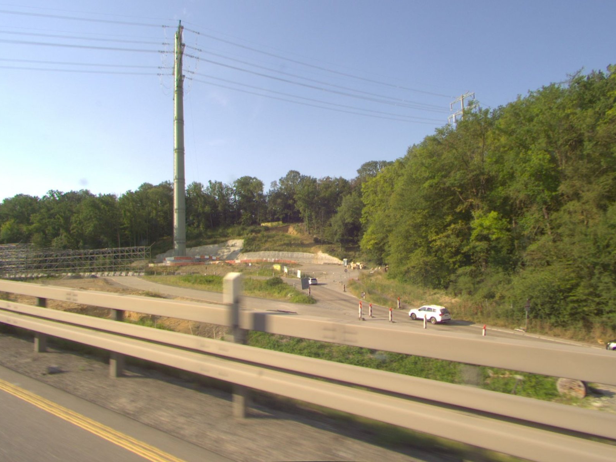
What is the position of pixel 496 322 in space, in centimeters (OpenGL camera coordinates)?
(1895, -879, -3729)

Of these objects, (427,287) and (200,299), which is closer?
(427,287)

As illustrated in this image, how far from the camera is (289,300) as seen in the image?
58966 mm

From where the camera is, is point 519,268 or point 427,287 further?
point 427,287

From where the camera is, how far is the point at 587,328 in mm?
32041

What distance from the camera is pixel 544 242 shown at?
3508 centimetres

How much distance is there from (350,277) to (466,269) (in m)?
33.1

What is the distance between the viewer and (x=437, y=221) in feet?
162

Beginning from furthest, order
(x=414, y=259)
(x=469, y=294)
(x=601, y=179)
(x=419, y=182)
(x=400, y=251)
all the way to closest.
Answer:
(x=400, y=251) > (x=419, y=182) > (x=414, y=259) > (x=469, y=294) > (x=601, y=179)

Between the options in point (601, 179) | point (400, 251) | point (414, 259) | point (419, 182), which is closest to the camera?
point (601, 179)

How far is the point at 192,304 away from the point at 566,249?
4372 cm

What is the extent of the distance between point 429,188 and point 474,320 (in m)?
18.6

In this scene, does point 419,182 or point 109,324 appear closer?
point 109,324

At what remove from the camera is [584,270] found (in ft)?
110

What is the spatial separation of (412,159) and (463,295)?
23946mm

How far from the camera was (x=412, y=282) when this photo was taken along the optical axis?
191ft

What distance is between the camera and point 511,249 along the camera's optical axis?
50814 millimetres

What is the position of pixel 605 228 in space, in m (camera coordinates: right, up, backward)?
(24.73, 0.16, -30.81)

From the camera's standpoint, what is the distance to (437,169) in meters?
48.9

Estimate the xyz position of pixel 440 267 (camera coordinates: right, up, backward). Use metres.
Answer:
(17.31, -4.62, -48.97)

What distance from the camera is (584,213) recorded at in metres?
37.4

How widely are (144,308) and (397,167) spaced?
51.0 m

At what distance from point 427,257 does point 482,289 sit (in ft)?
27.3
